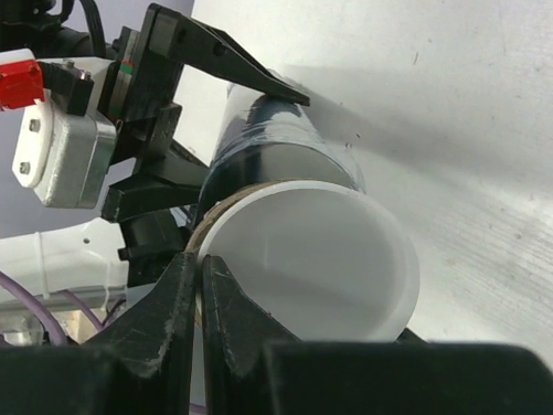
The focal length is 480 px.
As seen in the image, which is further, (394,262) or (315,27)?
(315,27)

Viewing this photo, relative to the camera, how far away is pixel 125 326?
8.5cm

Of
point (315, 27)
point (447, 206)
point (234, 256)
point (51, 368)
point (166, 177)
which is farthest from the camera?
point (315, 27)

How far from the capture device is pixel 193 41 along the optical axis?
247mm

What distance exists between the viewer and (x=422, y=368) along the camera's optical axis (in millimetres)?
35

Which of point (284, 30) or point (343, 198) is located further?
point (284, 30)

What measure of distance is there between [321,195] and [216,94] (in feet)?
1.673

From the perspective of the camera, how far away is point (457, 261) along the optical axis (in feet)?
1.220

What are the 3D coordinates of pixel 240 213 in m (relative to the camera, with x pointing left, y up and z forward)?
(0.011, -0.002, 0.141)

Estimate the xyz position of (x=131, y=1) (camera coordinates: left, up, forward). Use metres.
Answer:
(0.206, 0.294, 0.658)

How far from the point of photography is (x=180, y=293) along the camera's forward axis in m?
0.104

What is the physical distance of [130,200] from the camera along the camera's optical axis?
266 mm

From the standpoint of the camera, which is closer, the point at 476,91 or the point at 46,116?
the point at 46,116

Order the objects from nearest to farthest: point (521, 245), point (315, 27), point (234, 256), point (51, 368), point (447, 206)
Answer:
point (51, 368)
point (234, 256)
point (521, 245)
point (447, 206)
point (315, 27)

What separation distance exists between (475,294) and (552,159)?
0.103 m

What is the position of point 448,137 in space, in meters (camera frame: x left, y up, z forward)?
(-0.127, 0.053, 0.380)

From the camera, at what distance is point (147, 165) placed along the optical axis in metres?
0.304

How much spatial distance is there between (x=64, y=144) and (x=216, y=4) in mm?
513

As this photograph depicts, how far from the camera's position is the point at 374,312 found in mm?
158

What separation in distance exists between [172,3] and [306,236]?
2.111 ft

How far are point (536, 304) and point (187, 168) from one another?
9.60 inches

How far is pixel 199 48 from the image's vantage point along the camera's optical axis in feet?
0.827

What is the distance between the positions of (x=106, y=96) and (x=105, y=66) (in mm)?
15
